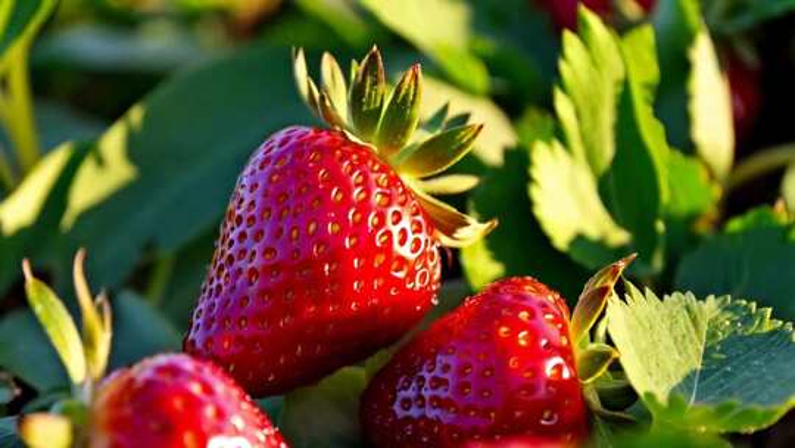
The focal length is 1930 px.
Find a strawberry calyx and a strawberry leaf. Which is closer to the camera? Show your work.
Strawberry calyx: pixel (398, 134), depth ≈ 26.2 cm
Strawberry leaf: pixel (641, 151), depth ≈ 29.6 cm
Compare the depths: 26.2 < 29.6
Closer: strawberry calyx
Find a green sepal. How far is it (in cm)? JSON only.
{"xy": [93, 322], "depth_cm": 22.9}
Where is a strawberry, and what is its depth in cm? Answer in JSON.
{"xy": [331, 235], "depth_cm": 25.3}
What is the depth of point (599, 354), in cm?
24.5
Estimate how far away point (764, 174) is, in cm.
34.6
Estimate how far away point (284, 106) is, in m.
0.349
